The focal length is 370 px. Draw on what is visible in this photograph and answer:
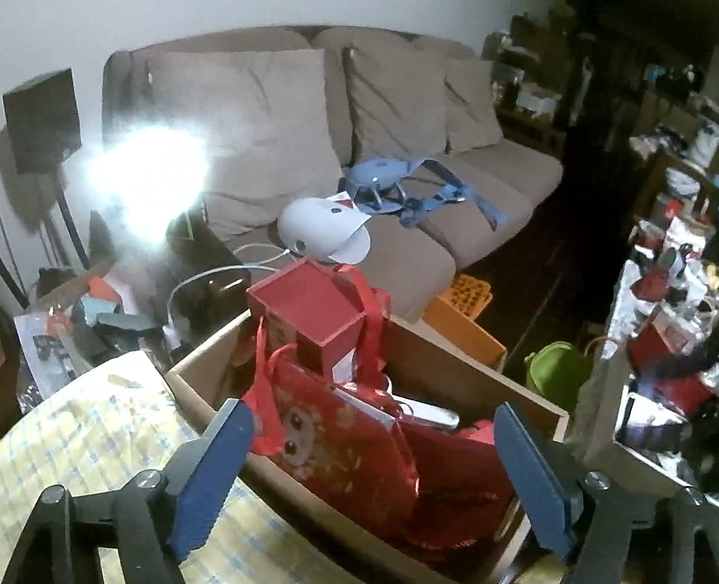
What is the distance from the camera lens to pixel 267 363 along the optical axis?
368mm

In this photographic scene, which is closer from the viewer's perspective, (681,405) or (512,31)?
(681,405)

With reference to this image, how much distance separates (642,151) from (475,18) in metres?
1.341

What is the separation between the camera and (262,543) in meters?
0.270

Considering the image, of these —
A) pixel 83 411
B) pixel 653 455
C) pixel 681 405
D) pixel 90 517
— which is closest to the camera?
pixel 90 517

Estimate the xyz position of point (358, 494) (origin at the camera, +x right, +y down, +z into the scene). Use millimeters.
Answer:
(-3, 193, 314)

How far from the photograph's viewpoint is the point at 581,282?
5.338ft

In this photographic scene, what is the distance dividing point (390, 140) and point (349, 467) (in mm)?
1217

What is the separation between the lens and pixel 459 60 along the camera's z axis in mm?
1503

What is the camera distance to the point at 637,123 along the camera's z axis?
186.1 cm

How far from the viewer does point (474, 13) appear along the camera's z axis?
179.2 cm

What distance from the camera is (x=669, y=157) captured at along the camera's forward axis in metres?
1.160

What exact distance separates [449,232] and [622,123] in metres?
3.342

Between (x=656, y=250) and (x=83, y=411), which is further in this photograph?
(x=656, y=250)

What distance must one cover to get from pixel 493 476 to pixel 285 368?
22.8cm

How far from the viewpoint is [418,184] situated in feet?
3.786

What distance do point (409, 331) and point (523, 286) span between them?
129.7 centimetres

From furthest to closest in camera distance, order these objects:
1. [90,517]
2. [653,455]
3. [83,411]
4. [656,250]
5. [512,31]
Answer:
[512,31], [656,250], [653,455], [83,411], [90,517]

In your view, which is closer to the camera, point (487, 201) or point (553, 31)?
point (487, 201)

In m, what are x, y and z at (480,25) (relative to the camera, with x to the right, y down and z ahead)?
(0.788, -1.813, 1.907)

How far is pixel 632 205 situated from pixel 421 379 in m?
1.553

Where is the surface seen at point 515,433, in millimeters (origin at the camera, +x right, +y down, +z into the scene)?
(47, 42, 97)

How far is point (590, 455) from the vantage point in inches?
19.81
